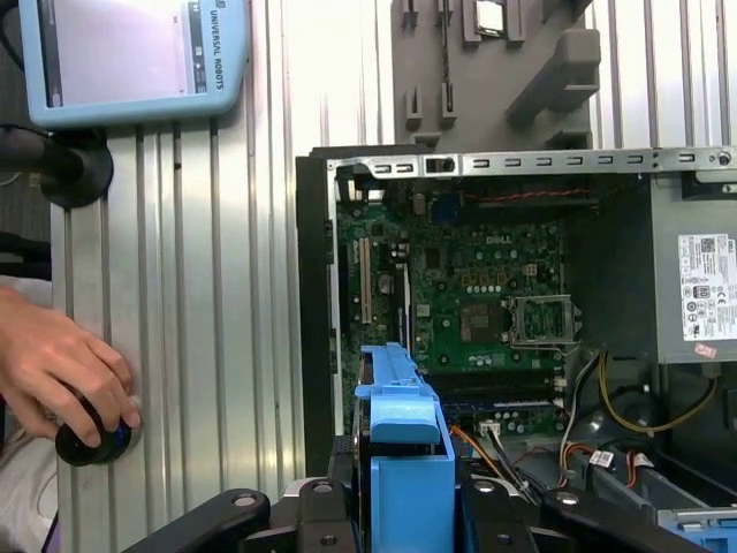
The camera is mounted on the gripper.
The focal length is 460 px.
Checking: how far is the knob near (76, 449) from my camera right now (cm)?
Around 42.9 cm.

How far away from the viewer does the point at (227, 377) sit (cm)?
Maybe 48.6 cm.

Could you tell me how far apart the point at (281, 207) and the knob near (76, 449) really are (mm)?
About 308 mm.

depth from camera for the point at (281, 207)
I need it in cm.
Depth: 49.1 cm.

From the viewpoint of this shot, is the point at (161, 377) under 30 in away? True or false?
true

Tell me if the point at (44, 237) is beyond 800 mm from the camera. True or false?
true

